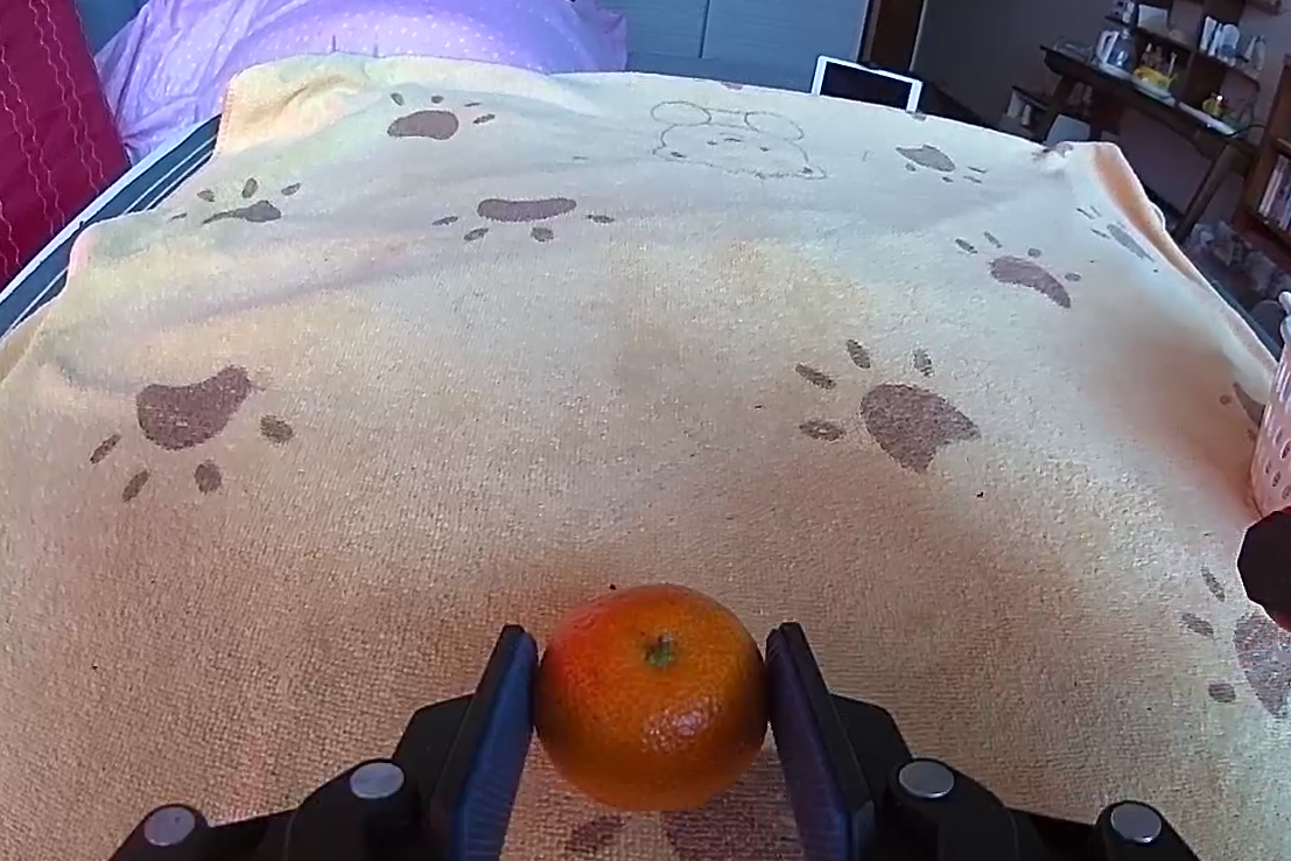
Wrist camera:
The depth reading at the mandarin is 0.104 m.
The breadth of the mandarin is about 0.037 m.
